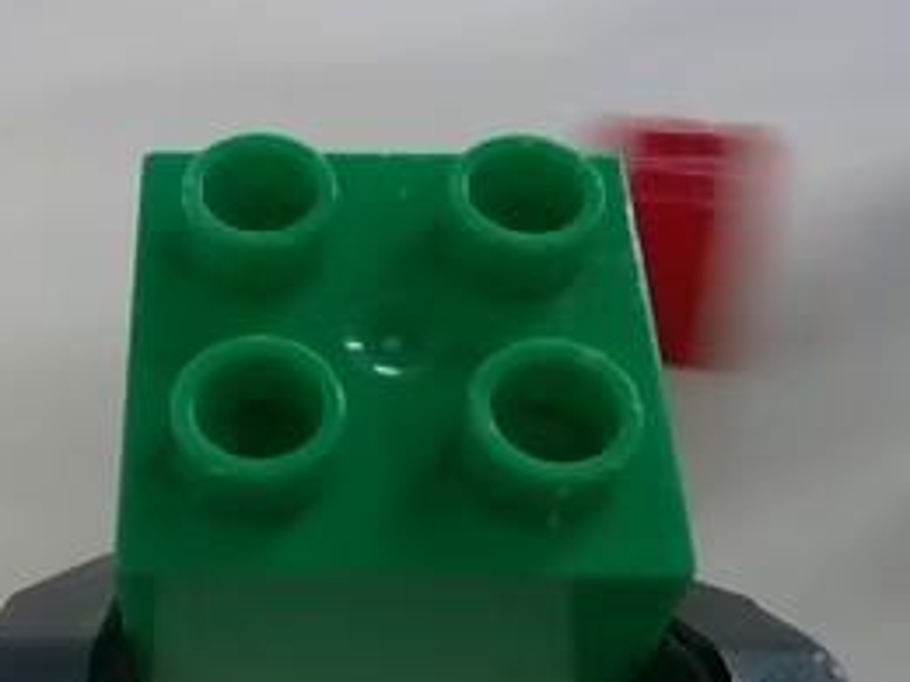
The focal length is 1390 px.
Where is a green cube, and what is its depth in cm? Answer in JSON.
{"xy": [404, 459], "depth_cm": 8.2}
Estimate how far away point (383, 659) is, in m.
0.086
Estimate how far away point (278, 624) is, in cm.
8.3
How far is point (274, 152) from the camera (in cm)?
9.1
